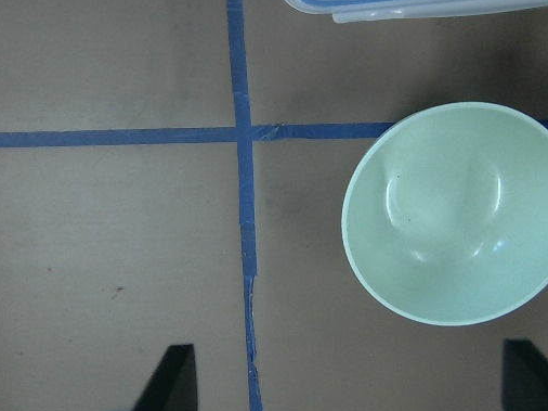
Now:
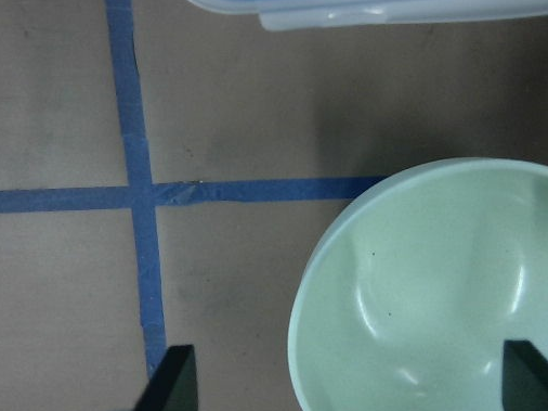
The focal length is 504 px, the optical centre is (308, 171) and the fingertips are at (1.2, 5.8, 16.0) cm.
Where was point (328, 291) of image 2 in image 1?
[367, 200]
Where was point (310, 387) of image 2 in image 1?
[357, 260]
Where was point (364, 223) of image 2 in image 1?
[391, 152]
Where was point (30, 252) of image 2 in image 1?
[171, 170]
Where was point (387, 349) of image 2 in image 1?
[406, 243]
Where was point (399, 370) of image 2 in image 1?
[415, 257]
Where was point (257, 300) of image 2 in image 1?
[317, 208]
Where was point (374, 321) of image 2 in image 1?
[398, 224]
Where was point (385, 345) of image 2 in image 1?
[405, 240]
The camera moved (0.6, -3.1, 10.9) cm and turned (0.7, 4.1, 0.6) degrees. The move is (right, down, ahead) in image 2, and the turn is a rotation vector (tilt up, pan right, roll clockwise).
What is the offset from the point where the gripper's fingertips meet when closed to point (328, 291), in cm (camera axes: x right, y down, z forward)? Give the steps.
In image 1: (367, 200)
Lens distortion: small
Without the rotation = (367, 200) rotated by (-0.7, -4.1, -0.6) degrees = (331, 206)
Disparity in y = 206 - 291 = -85 px
Pixels from centre = 206 - 171 = 35 px
Depth = (focal length * move down - pixels from centre * move ahead) / disparity = (504 * (-3.1) - 35 * 10.9) / (-85) = (-1562.4 - 381.5) / (-85) = -1943.9 / (-85) = 22.9 cm
Right of the camera = (x - centre x) * depth / focal length = (328 - 308) * 22.9 / 504 = 0.9 cm
Down from the camera = (y - centre y) * depth / focal length = (291 - 171) * 22.9 / 504 = 5.5 cm
Offset = (right, down, depth) - fingertips = (0.9, 5.5, 22.9) - (1.2, 5.8, 16.0) = (-0.3, -0.3, 6.9) cm
Between the fingers? no
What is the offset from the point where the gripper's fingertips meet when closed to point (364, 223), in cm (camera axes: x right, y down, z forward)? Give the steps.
In image 1: (391, 152)
Lens distortion: small
Without the rotation = (391, 152) rotated by (-0.7, -4.1, -0.6) degrees = (354, 158)
Disparity in y = 158 - 223 = -65 px
Pixels from centre = 158 - 171 = -13 px
Depth = (focal length * move down - pixels from centre * move ahead) / disparity = (504 * (-3.1) - (-13) * 10.9) / (-65) = (-1562.4 - (-141.7)) / (-65) = -1420.7 / (-65) = 21.9 cm
Right of the camera = (x - centre x) * depth / focal length = (364 - 308) * 21.9 / 504 = 2.4 cm
Down from the camera = (y - centre y) * depth / focal length = (223 - 171) * 21.9 / 504 = 2.3 cm
Offset = (right, down, depth) - fingertips = (2.4, 2.3, 21.9) - (1.2, 5.8, 16.0) = (1.2, -3.5, 5.9) cm
Between the fingers? no
